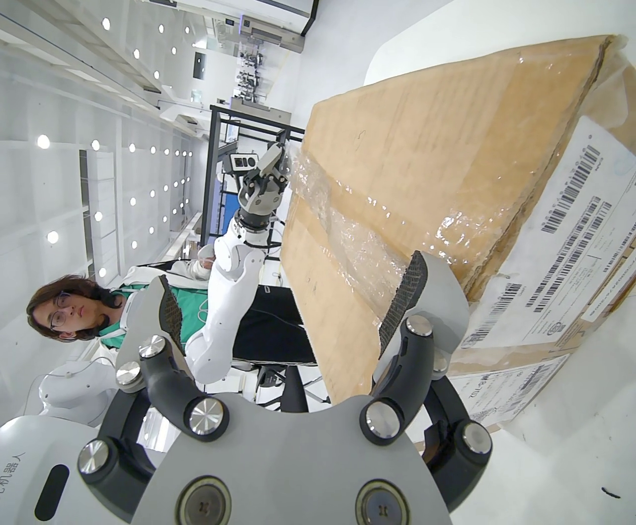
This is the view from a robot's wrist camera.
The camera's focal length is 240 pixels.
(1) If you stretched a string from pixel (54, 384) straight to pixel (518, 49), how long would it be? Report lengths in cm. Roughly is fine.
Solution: 71 centimetres.
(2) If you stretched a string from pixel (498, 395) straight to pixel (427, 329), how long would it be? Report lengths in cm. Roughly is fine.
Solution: 14 centimetres.
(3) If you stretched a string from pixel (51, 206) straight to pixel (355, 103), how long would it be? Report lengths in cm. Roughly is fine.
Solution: 494 centimetres.
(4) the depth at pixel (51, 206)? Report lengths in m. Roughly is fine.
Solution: 3.35 metres.
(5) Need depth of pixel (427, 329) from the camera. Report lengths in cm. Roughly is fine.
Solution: 7 centimetres.
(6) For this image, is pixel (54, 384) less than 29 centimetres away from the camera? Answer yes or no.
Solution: No.
